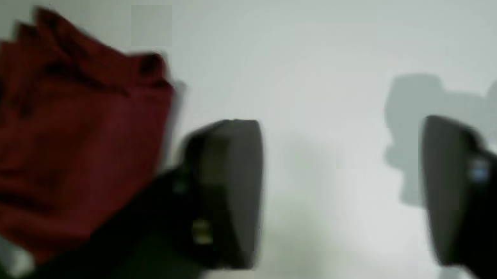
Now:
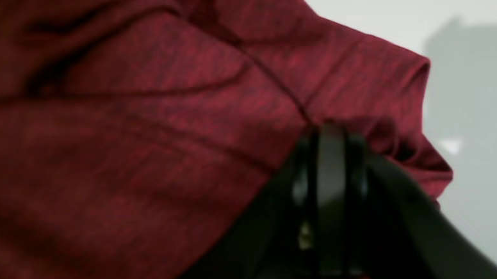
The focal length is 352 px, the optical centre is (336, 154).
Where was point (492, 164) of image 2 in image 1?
[221, 69]
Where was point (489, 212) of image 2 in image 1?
[226, 92]
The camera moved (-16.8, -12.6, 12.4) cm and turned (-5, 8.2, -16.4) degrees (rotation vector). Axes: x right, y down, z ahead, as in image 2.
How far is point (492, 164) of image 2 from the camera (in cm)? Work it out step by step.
Match in image 1: (221, 69)
Lens distortion: small
Corrected for the turn = (221, 69) rotated by (5, -8.2, 16.4) degrees = (195, -9)
Disparity in x = 195 - 492 = -297 px
Pixels from centre = 195 - 336 = -141 px
Depth = (focal length × move right - pixels from centre × move ahead) / disparity = (352 × (-16.8) - (-141) × 12.4) / (-297) = (-5913.6 - (-1748.4)) / (-297) = -4165.2 / (-297) = 14.0 cm
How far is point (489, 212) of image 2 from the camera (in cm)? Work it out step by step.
Match in image 1: (226, 92)
Lens distortion: small
Corrected for the turn = (226, 92) rotated by (5, -8.2, 16.4) degrees = (194, 17)
Disparity in x = 194 - 489 = -295 px
Pixels from centre = 194 - 336 = -142 px
Depth = (focal length × move right - pixels from centre × move ahead) / disparity = (352 × (-16.8) - (-142) × 12.4) / (-295) = (-5913.6 - (-1760.8)) / (-295) = -4152.8 / (-295) = 14.1 cm
